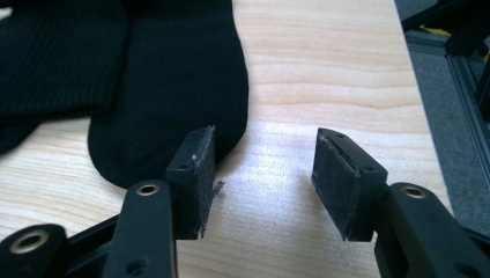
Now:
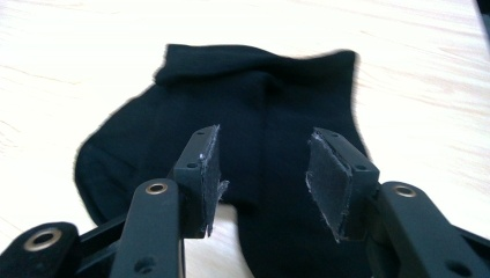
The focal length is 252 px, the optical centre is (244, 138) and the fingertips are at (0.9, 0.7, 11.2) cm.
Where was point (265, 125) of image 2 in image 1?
[129, 37]
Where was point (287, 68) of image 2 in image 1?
out of view
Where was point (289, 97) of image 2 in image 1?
[163, 9]
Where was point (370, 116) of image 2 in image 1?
[254, 18]
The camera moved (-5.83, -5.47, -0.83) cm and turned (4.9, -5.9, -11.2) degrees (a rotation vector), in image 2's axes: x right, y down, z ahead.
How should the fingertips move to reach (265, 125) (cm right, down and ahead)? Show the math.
In image 1: (129, 37)
Lens distortion: small
Without the rotation = (129, 37) rotated by (-4.9, 5.9, 11.2) degrees = (180, 48)
Parallax in x = 180 - 265 = -85 px
Pixels from centre = 180 - 244 = -64 px
Depth = (focal length * move right - pixels from centre * move ahead) / parallax = (252 * (-5.83) - (-64) * (-0.83)) / (-85) = (-1469.16 - 53.12) / (-85) = -1522.28 / (-85) = 17.9 cm
Right of the camera = (x - centre x) * depth / focal length = (265 - 244) * 17.9 / 252 = 1.5 cm
Down from the camera = (y - centre y) * depth / focal length = (125 - 138) * 17.9 / 252 = -0.9 cm
From the fingertips = (right, down, depth) - fingertips = (1.5, -0.9, 17.9) - (0.9, 0.7, 11.2) = (0.6, -1.6, 6.7) cm
Between the fingers? no
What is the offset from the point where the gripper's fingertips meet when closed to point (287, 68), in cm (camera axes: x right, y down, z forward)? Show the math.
In image 1: out of view, so can't triangulate
Depth: about 19.6 cm
Right of the camera = (x - centre x) * depth / focal length = (287 - 244) * 19.6 / 252 = 3.3 cm
Down from the camera = (y - centre y) * depth / focal length = (68 - 138) * 19.6 / 252 = -5.4 cm
From the fingertips = (right, down, depth) - fingertips = (3.3, -5.4, 19.6) - (0.9, 0.7, 11.2) = (2.4, -6.1, 8.4) cm
Between the fingers? no
